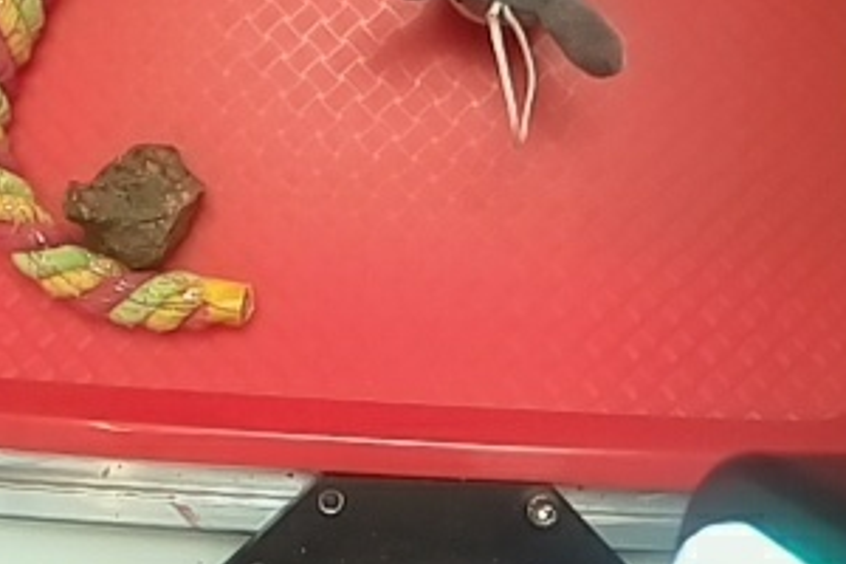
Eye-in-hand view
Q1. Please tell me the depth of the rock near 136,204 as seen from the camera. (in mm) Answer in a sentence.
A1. The rock near 136,204 lies at roughly 263 millimetres from the camera.

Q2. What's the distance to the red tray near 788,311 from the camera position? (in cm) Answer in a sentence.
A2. The red tray near 788,311 has a depth from the camera of 28.5 centimetres.

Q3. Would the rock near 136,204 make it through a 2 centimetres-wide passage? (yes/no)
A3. No

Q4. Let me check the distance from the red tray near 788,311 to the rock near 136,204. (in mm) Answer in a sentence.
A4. As the crow flies, the red tray near 788,311 to the rock near 136,204 is 202 millimetres.

